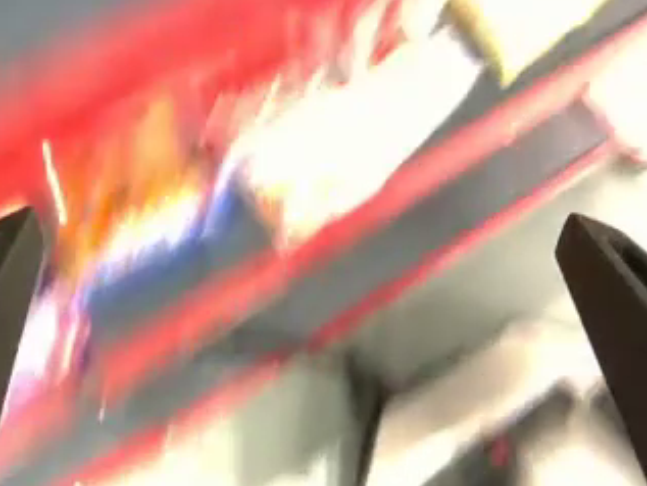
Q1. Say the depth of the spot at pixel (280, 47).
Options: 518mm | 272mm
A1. 272mm

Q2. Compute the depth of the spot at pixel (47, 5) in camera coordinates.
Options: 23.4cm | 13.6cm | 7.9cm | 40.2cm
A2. 23.4cm

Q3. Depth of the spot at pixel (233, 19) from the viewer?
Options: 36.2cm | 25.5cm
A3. 25.5cm

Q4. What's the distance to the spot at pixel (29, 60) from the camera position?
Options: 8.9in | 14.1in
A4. 8.9in

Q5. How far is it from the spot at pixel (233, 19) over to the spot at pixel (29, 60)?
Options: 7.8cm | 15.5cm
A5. 7.8cm

